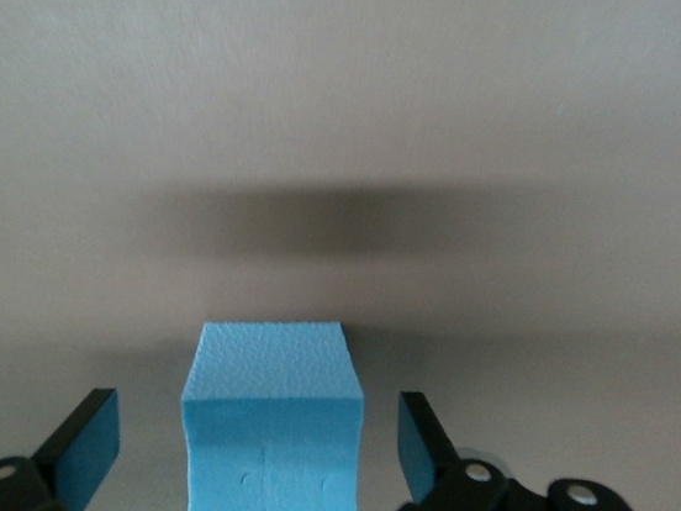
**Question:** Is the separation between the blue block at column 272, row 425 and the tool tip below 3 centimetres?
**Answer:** yes

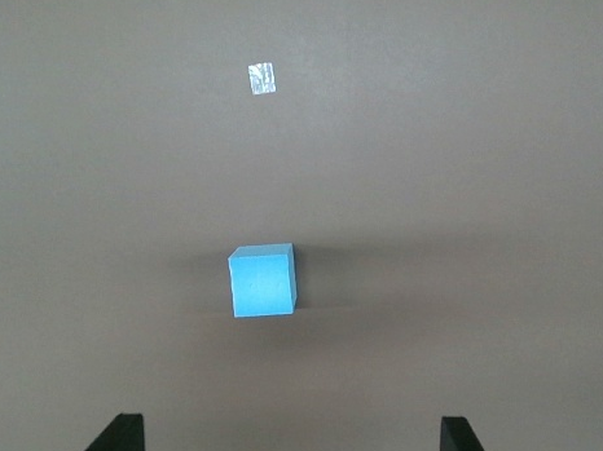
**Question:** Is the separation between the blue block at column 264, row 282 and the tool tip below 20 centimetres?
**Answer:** no

